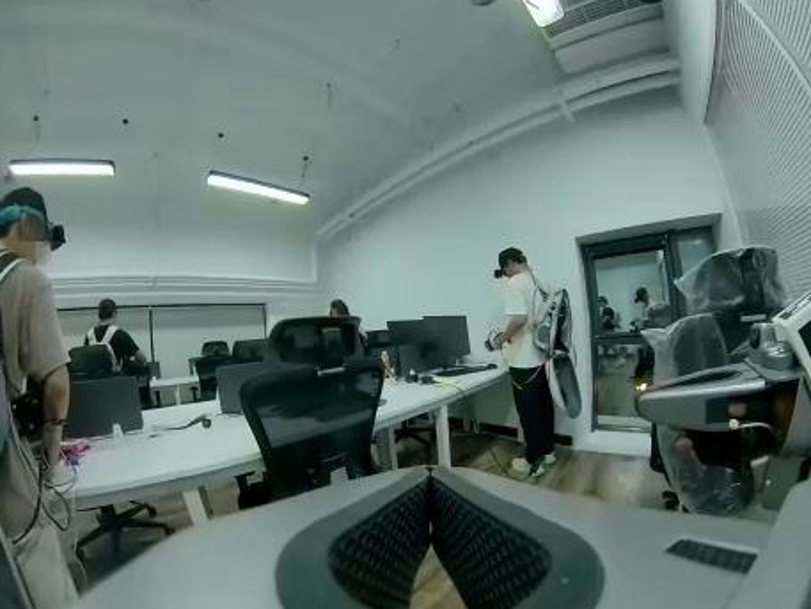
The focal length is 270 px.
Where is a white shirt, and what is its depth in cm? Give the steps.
Pixel: (524, 300)
Endpoints: (523, 366), (525, 272)
Apparent size = √((525 - 523)² + (366 - 272)²) = 94 px
Real size ≈ 66.0 cm
Depth = focal length · real size / apparent size = 270 · 66.0 / 94 = 189.6 cm
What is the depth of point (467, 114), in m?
2.40
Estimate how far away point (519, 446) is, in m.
2.30
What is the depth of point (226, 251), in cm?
327.1
